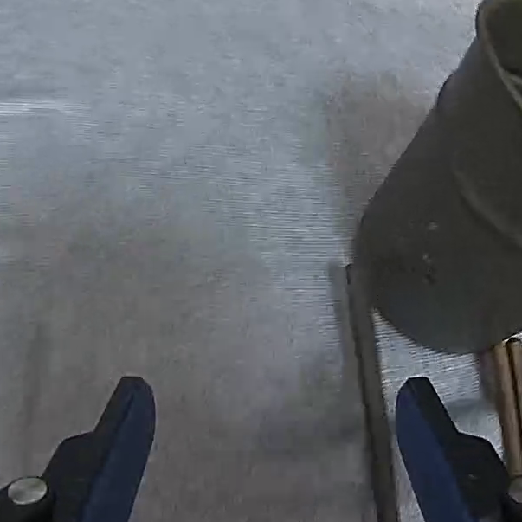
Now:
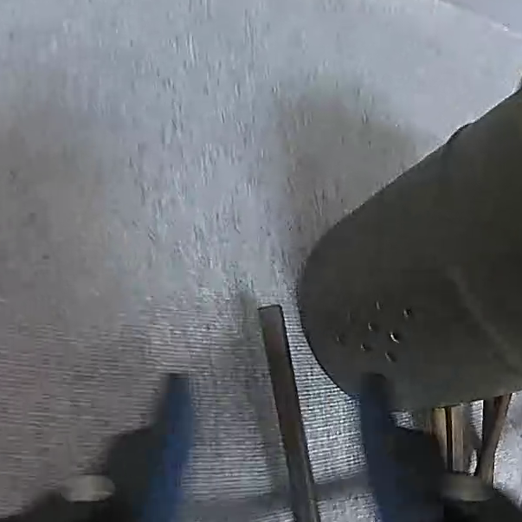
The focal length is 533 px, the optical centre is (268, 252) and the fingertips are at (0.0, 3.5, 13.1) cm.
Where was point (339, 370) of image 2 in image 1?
[397, 312]
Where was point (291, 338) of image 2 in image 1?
[351, 289]
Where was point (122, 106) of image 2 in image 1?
[180, 114]
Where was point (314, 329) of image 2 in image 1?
[370, 279]
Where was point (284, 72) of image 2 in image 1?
[323, 72]
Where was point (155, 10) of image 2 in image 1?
[200, 36]
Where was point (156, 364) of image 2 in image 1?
[224, 317]
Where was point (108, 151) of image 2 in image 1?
[171, 151]
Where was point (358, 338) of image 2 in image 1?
[407, 278]
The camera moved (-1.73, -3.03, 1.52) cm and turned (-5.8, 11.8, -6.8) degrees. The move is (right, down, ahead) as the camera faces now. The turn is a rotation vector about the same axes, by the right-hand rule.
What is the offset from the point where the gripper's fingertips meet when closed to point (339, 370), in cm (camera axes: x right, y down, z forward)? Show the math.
Match in image 1: (397, 312)
Lens distortion: small
With the camera's turn undone = (397, 312) rotated by (5.8, -11.8, 6.8) degrees = (280, 265)
Disparity in y = 265 - 370 = -105 px
Pixels from centre = 265 - 252 = 13 px
Depth = (focal length × move down - pixels from centre × move ahead) / disparity = (533 × (-3.03) - 13 × 1.52) / (-105) = (-1614.99 - 19.76) / (-105) = -1634.75 / (-105) = 15.6 cm
Right of the camera = (x - centre x) × depth / focal length = (339 - 268) × 15.6 / 533 = 2.1 cm
Down from the camera = (y - centre y) × depth / focal length = (370 - 252) × 15.6 / 533 = 3.5 cm
Offset = (right, down, depth) - fingertips = (2.1, 3.5, 15.6) - (0.0, 3.5, 13.1) = (2.1, 0.0, 2.5) cm
Between the fingers? no
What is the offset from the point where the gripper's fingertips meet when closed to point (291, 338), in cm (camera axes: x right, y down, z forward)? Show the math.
Match in image 1: (351, 289)
Lens distortion: small
With the camera's turn undone = (351, 289) rotated by (5.8, -11.8, 6.8) degrees = (239, 238)
Disparity in y = 238 - 338 = -100 px
Pixels from centre = 238 - 252 = -14 px
Depth = (focal length × move down - pixels from centre × move ahead) / disparity = (533 × (-3.03) - (-14) × 1.52) / (-100) = (-1614.99 - (-21.28)) / (-100) = -1593.71 / (-100) = 15.9 cm
Right of the camera = (x - centre x) × depth / focal length = (291 - 268) × 15.9 / 533 = 0.7 cm
Down from the camera = (y - centre y) × depth / focal length = (338 - 252) × 15.9 / 533 = 2.6 cm
Offset = (right, down, depth) - fingertips = (0.7, 2.6, 15.9) - (0.0, 3.5, 13.1) = (0.7, -0.9, 2.8) cm
Between the fingers? no
